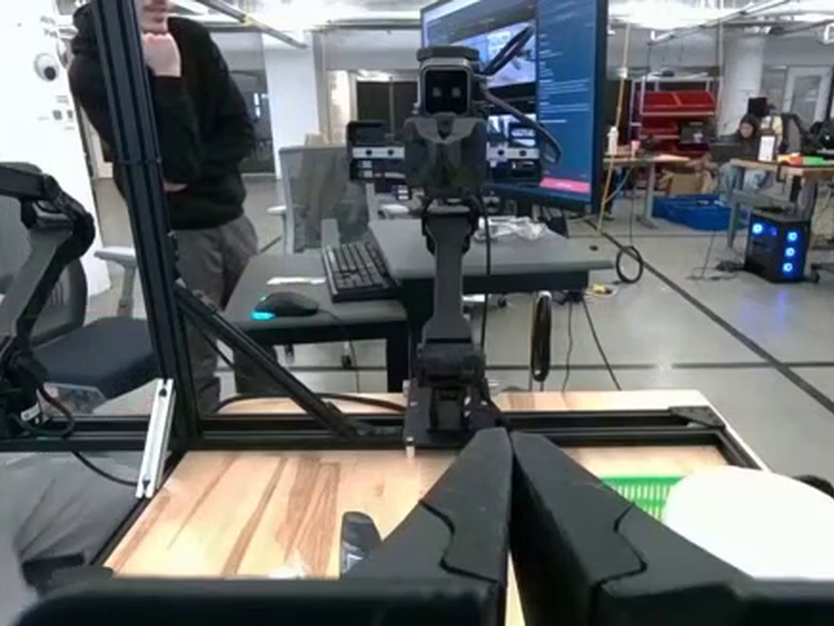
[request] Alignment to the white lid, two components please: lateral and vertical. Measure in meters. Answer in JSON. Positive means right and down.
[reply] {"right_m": 0.164, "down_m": 0.159}
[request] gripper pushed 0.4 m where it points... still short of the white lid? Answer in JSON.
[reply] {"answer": false}
